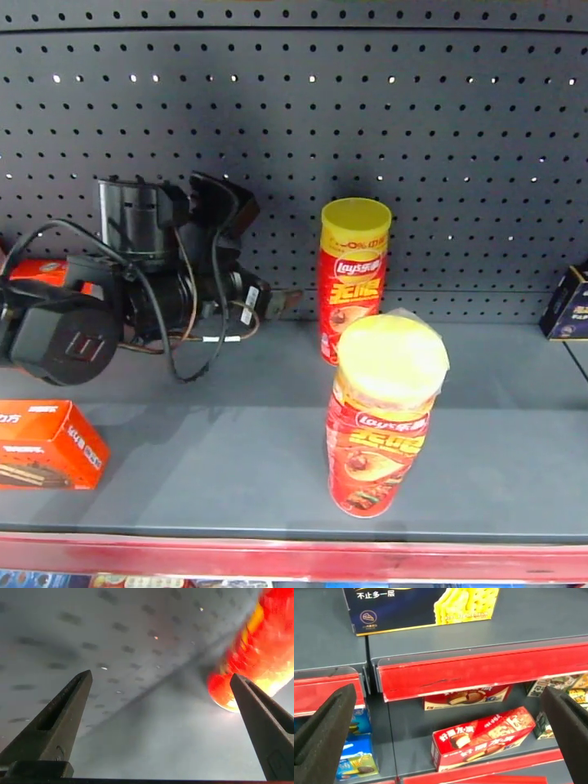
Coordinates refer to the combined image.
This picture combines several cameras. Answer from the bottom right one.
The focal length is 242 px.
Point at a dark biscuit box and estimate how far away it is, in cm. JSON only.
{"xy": [419, 597], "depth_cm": 23.2}
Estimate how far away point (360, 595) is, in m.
0.218
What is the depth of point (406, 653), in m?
0.241
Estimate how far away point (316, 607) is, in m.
0.313
